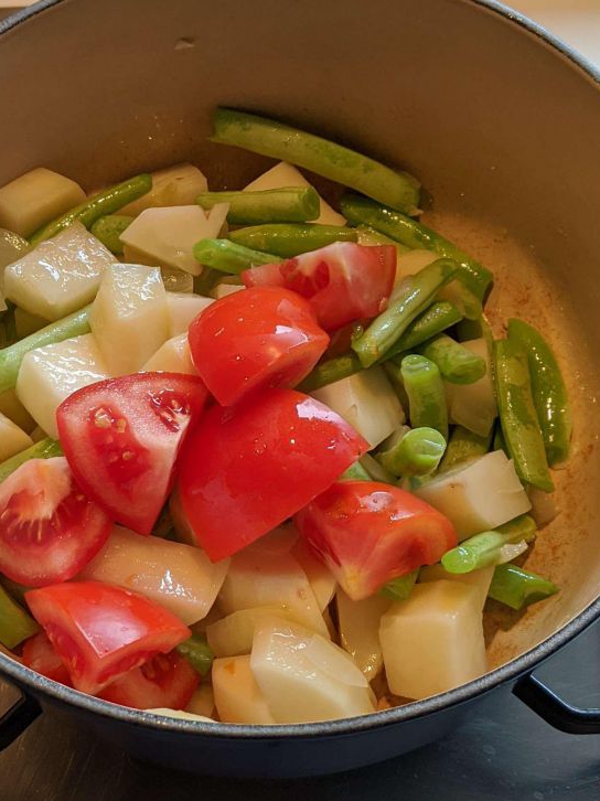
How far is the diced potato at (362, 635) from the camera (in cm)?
27.7
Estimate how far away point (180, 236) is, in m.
0.320
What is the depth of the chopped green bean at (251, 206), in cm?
32.6
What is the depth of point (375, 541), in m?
0.263
